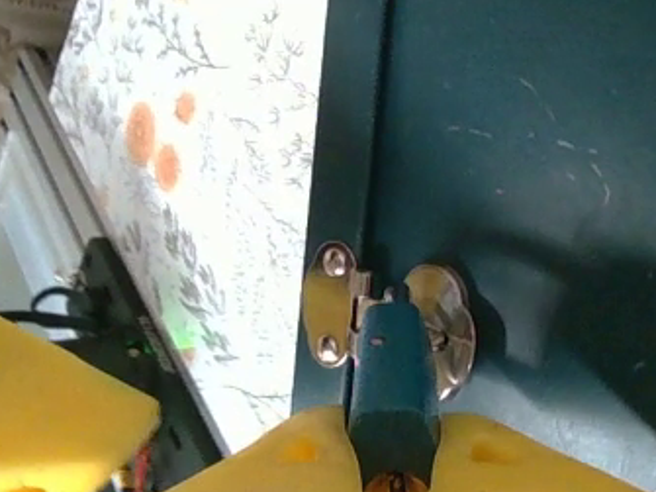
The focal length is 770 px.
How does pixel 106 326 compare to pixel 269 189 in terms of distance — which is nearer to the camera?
pixel 269 189

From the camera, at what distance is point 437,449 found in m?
0.08

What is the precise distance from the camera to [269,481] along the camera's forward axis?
0.255ft

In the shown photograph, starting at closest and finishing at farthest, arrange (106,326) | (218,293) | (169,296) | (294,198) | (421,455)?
(421,455) → (294,198) → (218,293) → (169,296) → (106,326)

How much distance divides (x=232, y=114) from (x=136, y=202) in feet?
0.39

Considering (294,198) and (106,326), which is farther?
(106,326)

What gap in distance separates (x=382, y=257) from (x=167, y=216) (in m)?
0.34

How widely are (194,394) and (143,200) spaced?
0.404ft

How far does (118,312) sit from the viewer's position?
490 millimetres

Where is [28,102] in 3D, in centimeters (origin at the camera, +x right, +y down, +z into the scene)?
(-24.0, -11.6, 62.1)

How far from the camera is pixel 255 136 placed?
0.39m

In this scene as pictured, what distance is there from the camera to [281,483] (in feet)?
0.25

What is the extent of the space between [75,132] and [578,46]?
19.81 inches

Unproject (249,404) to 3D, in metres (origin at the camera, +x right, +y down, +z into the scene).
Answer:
(-0.039, 0.079, 0.399)

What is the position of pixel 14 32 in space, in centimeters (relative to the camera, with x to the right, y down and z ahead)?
(-25.6, -17.5, 62.8)

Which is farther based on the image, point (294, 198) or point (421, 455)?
point (294, 198)

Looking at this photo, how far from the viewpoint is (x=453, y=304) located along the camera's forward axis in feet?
0.41

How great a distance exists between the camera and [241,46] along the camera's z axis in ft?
1.29

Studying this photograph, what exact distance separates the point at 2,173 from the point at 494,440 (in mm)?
670

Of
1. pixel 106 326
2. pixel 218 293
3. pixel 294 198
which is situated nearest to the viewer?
pixel 294 198

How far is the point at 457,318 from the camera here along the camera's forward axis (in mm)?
125

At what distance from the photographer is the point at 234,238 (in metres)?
0.41

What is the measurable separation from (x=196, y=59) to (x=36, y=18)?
27.4 centimetres
